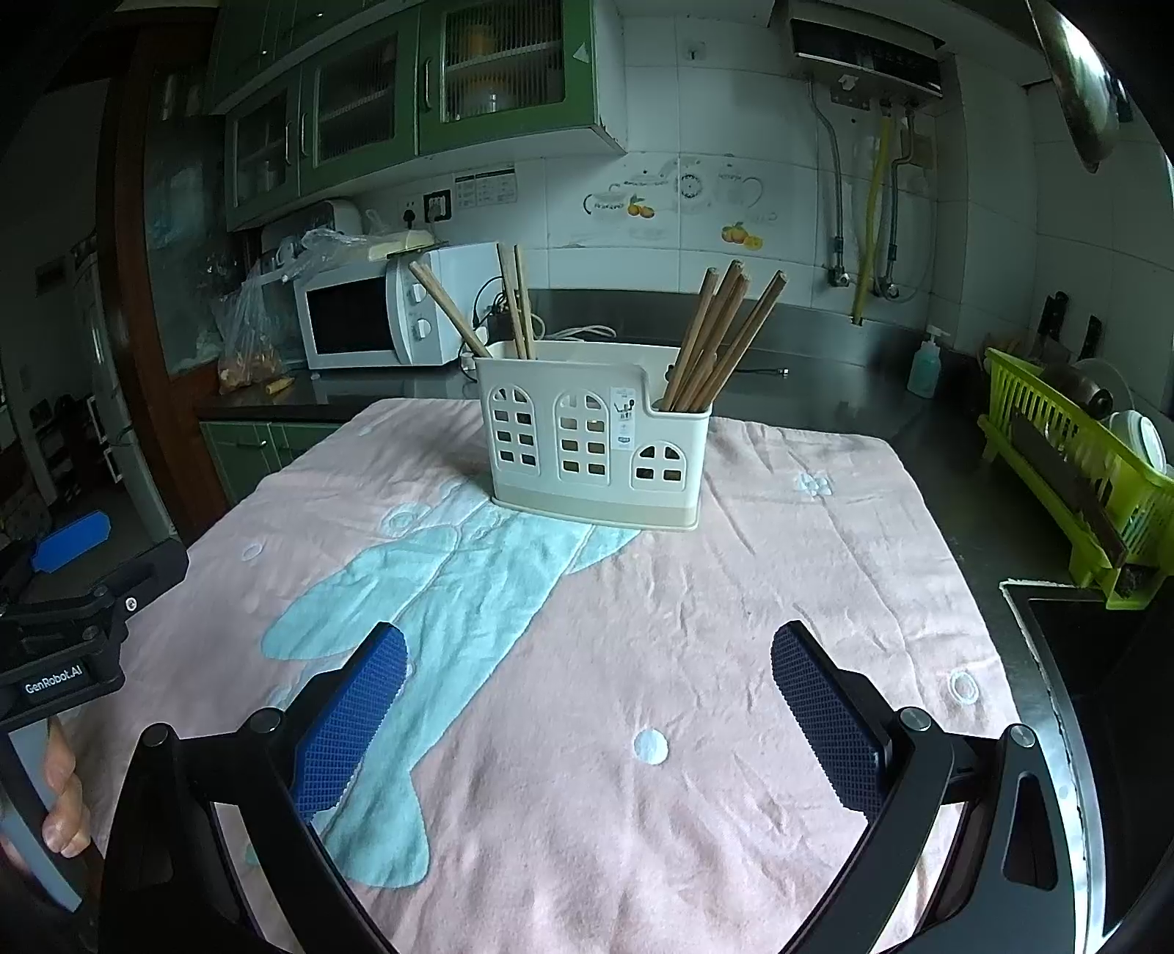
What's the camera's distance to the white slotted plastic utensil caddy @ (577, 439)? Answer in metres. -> About 0.360 metres
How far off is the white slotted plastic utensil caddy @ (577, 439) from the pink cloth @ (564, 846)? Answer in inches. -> About 11.3 inches
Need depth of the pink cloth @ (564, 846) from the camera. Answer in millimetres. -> About 173 millimetres
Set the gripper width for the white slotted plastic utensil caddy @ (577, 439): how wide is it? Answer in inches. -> About 7.3 inches
